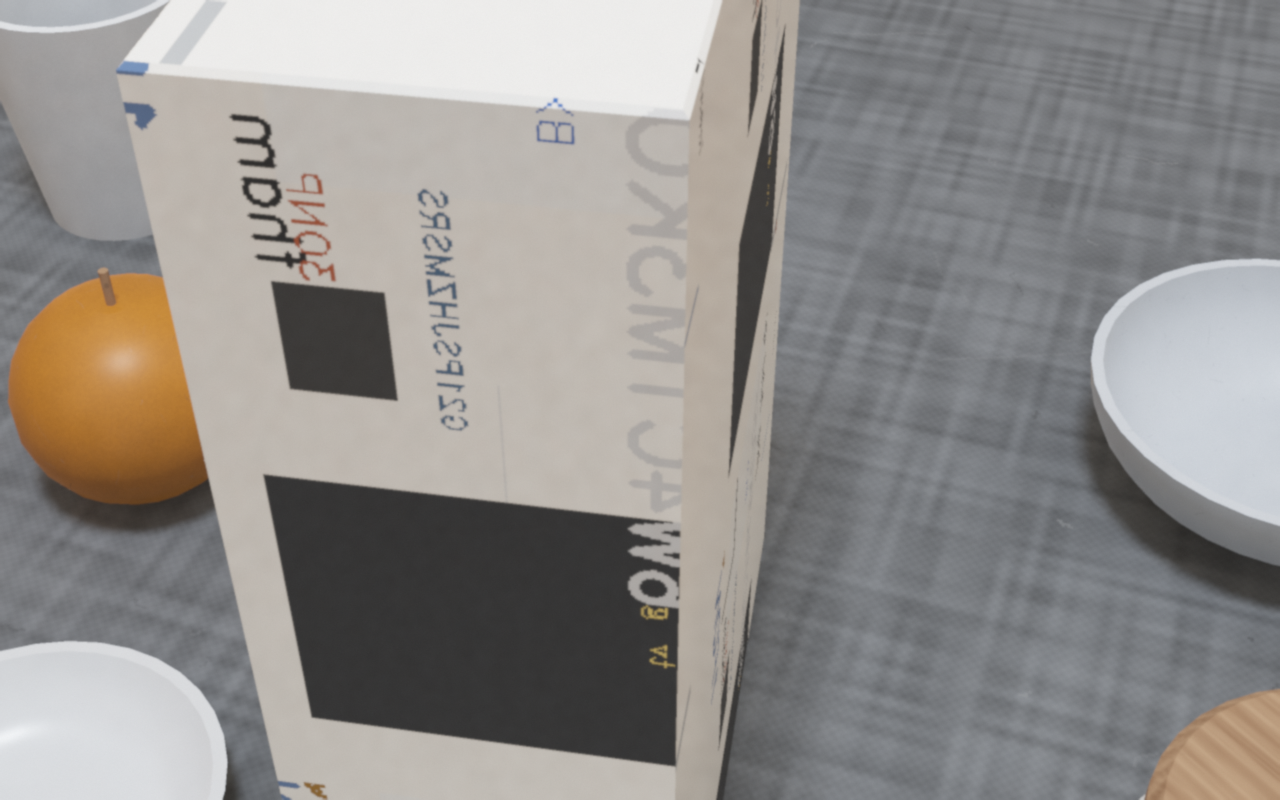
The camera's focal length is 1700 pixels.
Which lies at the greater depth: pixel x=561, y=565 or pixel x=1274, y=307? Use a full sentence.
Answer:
Depth comparison of pixel x=561, y=565 and pixel x=1274, y=307: the farther is pixel x=1274, y=307.
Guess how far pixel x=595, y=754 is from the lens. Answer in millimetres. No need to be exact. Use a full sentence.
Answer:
Seen from the camera, pixel x=595, y=754 lies at a depth of 244 millimetres.
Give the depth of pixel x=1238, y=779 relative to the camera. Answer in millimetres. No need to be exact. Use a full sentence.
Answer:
The range from the camera to pixel x=1238, y=779 is 231 millimetres.
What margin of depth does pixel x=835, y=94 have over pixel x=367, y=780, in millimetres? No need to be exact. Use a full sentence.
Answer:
Depth-wise, pixel x=835, y=94 exceeds pixel x=367, y=780 by 358 millimetres.
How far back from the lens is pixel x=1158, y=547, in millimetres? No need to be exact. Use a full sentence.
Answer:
By my estimate, pixel x=1158, y=547 is 443 millimetres from the camera.
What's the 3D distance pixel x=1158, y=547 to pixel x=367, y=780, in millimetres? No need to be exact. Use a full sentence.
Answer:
Pixel x=1158, y=547 and pixel x=367, y=780 are 257 millimetres apart.
